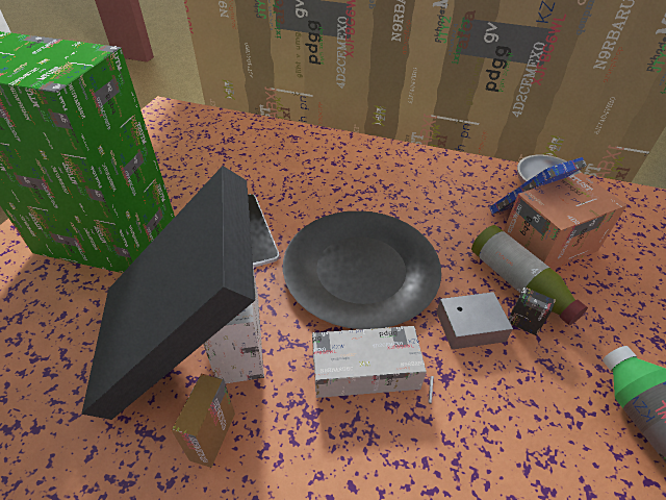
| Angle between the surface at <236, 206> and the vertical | 45° |
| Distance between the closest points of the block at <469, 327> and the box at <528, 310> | 1.2 cm |
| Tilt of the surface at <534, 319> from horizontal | 90° |
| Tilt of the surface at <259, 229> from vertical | 90° |
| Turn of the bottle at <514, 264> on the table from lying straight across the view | 58° |
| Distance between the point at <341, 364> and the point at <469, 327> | 15.8 cm |
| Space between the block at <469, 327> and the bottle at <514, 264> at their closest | 3.7 cm |
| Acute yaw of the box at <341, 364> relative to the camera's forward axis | 84° |
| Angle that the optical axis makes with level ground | 46° |
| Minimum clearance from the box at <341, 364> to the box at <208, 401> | 8.6 cm |
